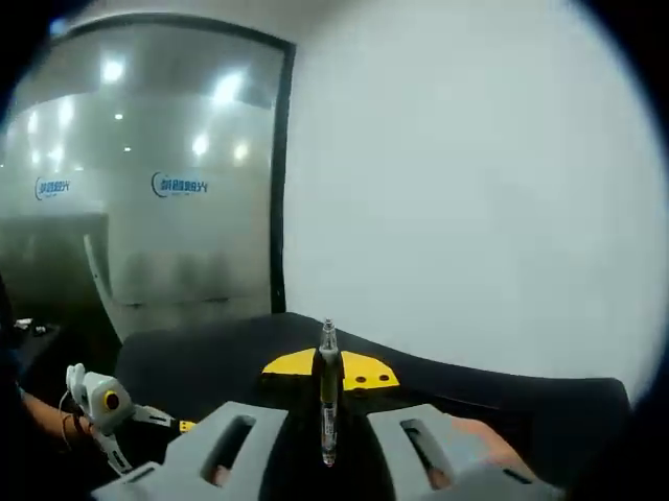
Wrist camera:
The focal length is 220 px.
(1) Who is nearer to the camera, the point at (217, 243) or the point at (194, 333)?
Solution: point at (194, 333)
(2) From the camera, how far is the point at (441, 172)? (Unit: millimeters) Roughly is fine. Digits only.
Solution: 443
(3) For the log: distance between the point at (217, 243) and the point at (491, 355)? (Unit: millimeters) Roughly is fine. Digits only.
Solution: 956
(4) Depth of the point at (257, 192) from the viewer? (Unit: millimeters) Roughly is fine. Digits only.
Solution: 903
